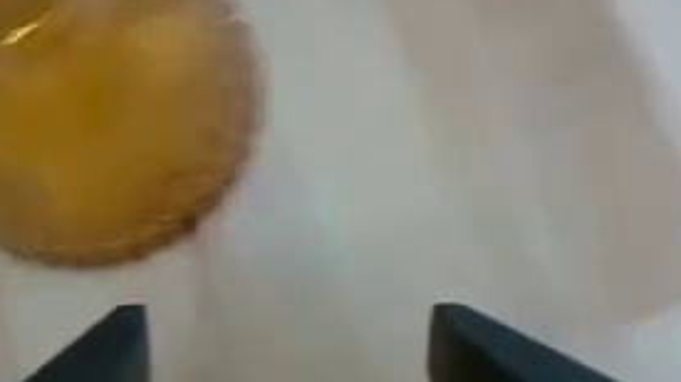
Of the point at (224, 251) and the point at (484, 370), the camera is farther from the point at (224, 251).
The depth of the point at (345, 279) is 6.0in.
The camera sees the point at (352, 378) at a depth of 5.9in.
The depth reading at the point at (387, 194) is 6.2in.
